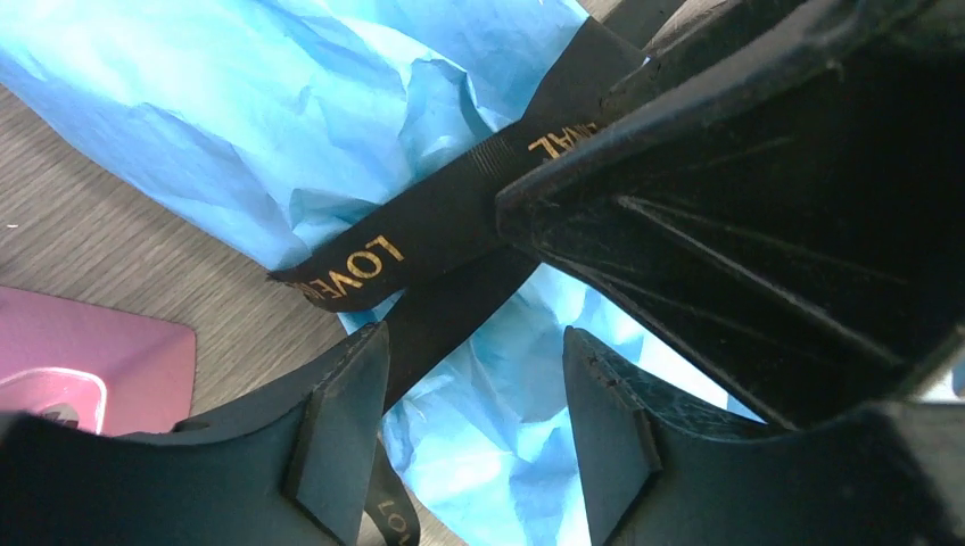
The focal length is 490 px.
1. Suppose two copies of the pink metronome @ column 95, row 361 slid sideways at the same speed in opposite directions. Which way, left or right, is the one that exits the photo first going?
Left.
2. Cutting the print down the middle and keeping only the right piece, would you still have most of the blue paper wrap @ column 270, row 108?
No.
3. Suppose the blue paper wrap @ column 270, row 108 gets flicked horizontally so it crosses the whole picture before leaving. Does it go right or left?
Right.
